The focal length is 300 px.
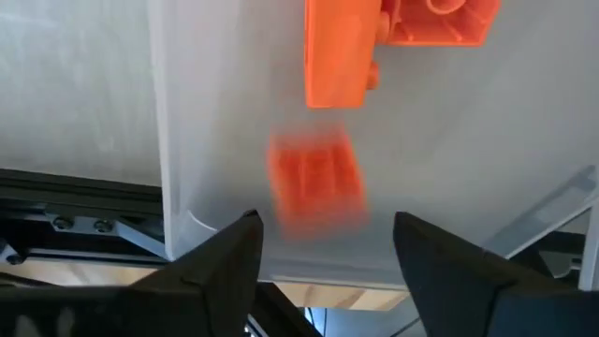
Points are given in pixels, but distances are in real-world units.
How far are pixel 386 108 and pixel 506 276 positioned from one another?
9.3 cm

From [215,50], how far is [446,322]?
11.8 centimetres

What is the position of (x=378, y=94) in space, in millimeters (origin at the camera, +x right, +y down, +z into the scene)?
(34, -34, 134)

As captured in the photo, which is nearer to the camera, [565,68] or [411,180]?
[565,68]

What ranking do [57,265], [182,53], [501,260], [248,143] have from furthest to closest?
[57,265], [248,143], [182,53], [501,260]

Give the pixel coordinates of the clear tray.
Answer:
[215,112]

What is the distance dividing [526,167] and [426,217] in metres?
0.065

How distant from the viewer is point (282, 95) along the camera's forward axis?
0.432 feet

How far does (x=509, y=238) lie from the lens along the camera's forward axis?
0.210m

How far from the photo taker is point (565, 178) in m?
0.182

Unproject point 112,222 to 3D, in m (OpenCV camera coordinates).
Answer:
(-0.109, 0.029, 0.173)

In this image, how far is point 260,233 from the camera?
98 mm

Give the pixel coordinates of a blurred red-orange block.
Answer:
(316, 177)

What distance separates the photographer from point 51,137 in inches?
5.81

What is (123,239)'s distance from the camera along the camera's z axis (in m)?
0.191

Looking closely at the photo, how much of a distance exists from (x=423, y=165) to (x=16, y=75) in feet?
0.629

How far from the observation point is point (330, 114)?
141 mm

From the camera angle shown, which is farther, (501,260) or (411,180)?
(411,180)

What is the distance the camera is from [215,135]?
0.147m
